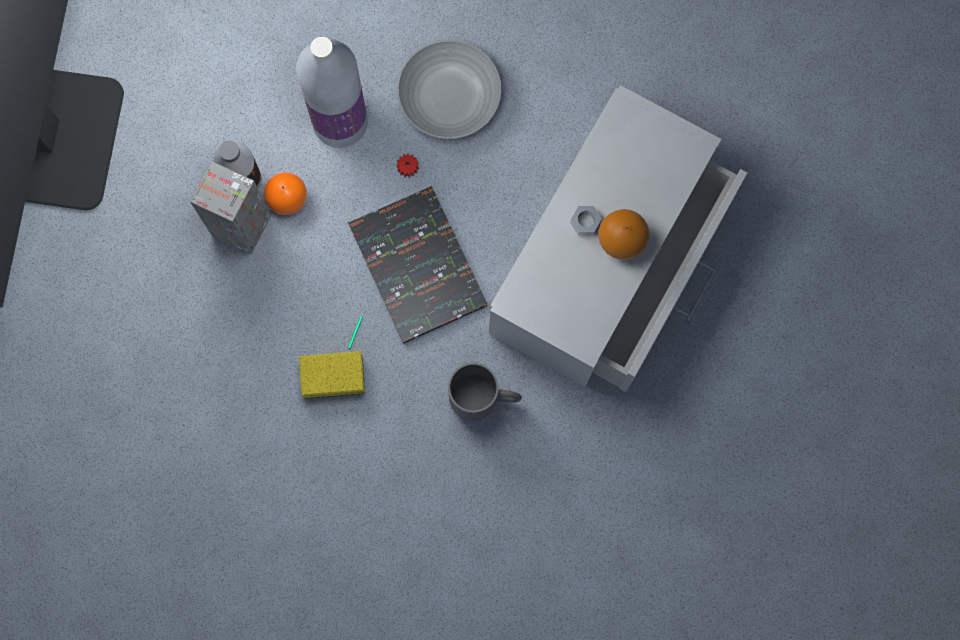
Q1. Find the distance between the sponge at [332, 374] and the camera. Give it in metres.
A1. About 2.29 meters

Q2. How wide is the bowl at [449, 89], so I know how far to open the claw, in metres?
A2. About 0.16 meters

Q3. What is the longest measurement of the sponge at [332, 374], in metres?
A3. About 0.10 meters

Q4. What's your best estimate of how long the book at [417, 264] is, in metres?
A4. About 0.21 meters

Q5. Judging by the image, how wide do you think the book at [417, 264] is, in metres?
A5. About 0.14 meters

